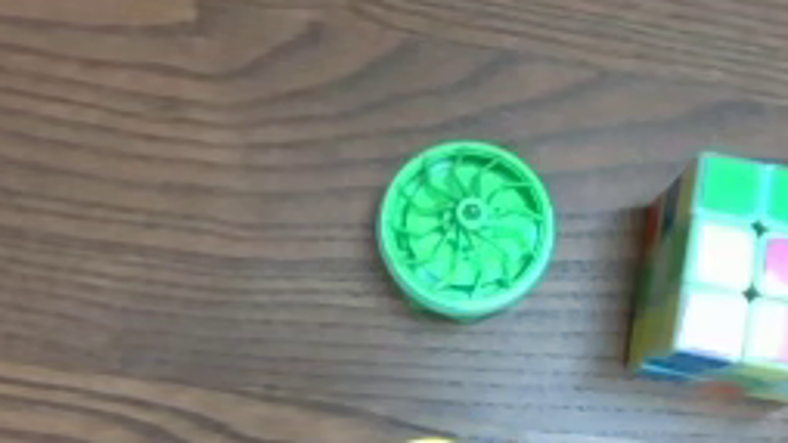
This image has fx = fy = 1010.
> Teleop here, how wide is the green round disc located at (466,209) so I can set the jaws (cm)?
5.1cm
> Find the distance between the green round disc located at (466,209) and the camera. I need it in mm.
295mm
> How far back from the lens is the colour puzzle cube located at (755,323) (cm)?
26.5cm
